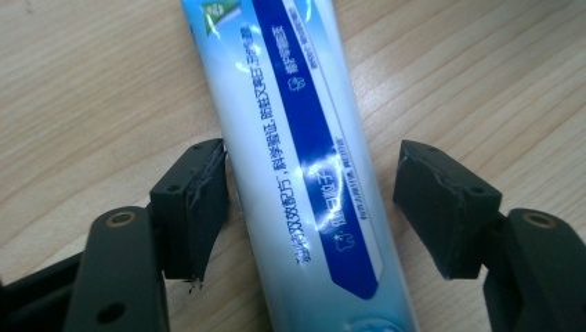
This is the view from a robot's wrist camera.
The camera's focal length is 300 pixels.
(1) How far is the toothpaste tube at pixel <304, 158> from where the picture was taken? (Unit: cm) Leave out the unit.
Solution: 8.5
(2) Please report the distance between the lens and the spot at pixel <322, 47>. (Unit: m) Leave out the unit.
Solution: 0.091
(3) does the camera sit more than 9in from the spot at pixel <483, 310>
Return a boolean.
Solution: False
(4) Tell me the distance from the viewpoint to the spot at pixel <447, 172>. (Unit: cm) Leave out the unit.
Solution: 7.5
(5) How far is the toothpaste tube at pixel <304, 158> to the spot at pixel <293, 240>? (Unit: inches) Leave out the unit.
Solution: 0.9
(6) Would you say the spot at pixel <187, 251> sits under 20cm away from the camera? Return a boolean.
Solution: True
